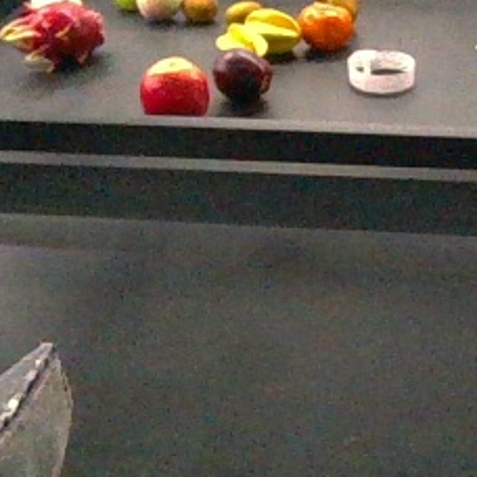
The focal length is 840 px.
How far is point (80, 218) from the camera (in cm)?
93.0
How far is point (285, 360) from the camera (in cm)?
73.4
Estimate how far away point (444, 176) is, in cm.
87.8
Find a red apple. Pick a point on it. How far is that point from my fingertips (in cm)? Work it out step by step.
Where the fingertips would meet: at (386, 364), depth ≈ 10.0 cm
Red apple: at (174, 88), depth ≈ 107.1 cm
Ahead = object depth − fingertip depth = 107.1 − 10.0 = 97.1 cm
Right of the fingertips ≈ -19.6 cm
Down from the fingertips ≈ -13.6 cm
Straight-line distance = √(ahead² + right² + down²) = √(97.1² + (-19.6)² + (-13.6)²) = 100.0 cm
